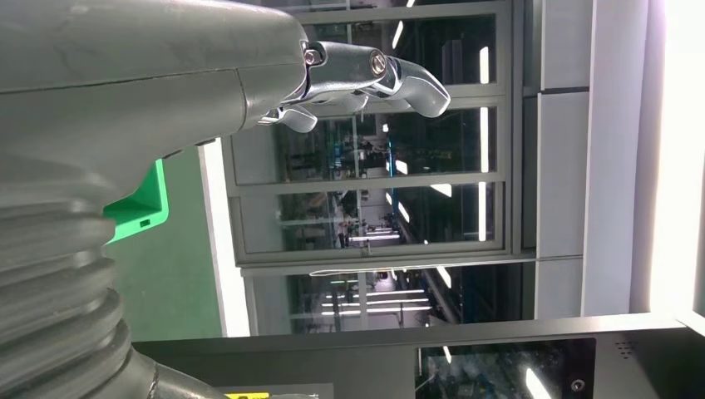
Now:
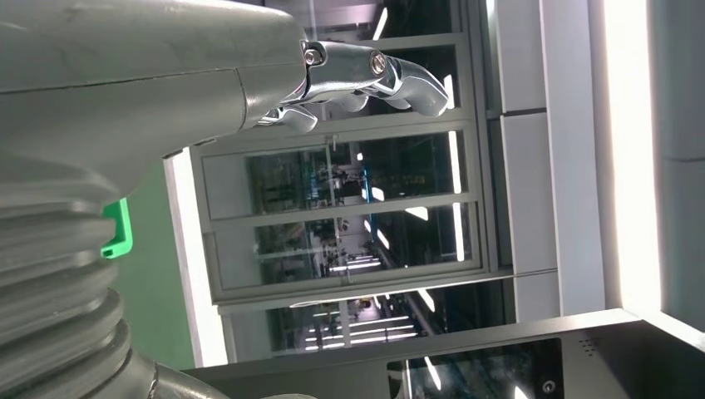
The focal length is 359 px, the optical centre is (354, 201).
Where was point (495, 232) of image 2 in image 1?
[521, 214]
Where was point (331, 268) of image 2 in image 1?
[350, 238]
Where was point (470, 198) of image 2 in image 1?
[498, 178]
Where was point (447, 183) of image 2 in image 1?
[475, 161]
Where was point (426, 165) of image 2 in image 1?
[453, 141]
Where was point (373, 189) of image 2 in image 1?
[397, 163]
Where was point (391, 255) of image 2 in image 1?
[412, 229]
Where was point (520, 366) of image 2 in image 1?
[550, 362]
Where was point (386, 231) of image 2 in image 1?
[407, 206]
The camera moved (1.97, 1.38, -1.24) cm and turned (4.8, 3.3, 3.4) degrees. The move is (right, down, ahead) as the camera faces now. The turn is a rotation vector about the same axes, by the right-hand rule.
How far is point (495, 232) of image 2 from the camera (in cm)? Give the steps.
Match in image 1: (521, 214)
Lens distortion: small
Corrected for the turn = (521, 214) rotated by (-4.8, -3.3, -3.4) degrees = (499, 234)
Shift in x = 499 - 495 = 4 px, too small to triangulate
Estimated depth ≈ 261.0 cm
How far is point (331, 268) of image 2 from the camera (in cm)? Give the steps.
Match in image 1: (350, 238)
Lens distortion: small
Corrected for the turn = (350, 238) rotated by (-4.8, -3.3, -3.4) degrees = (332, 270)
Shift in y = 270 - 268 = 2 px, too small to triangulate
Estimated depth ≈ 272.6 cm
